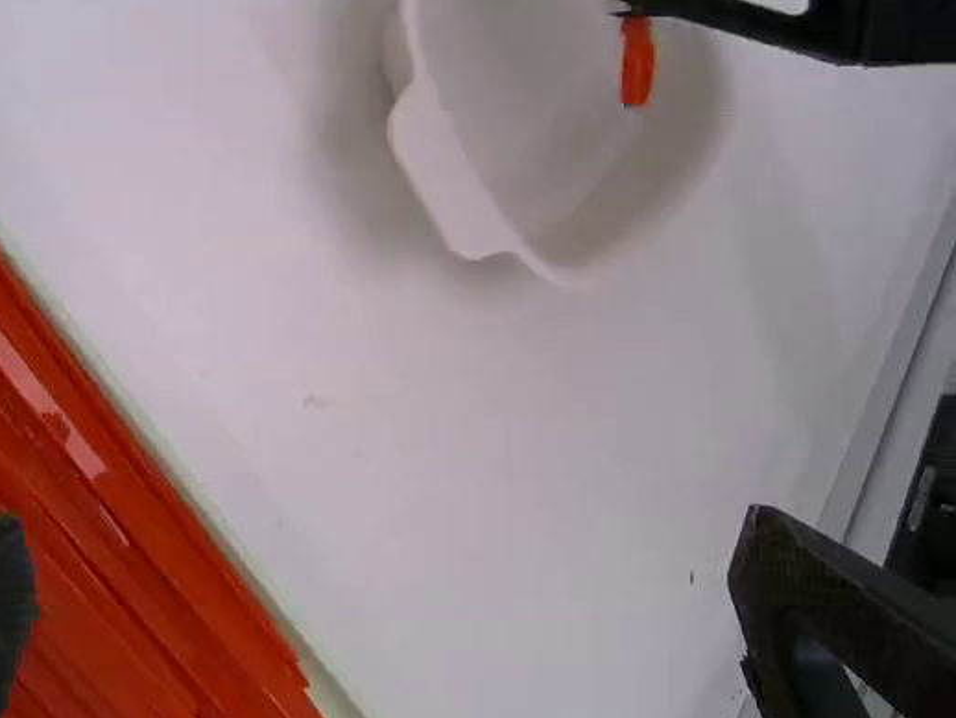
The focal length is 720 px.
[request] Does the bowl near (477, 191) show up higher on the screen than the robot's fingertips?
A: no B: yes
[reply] B
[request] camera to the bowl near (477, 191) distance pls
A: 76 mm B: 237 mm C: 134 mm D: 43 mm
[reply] B
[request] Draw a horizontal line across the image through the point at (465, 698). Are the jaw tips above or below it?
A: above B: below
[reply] A
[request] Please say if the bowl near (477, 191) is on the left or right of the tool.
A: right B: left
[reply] A
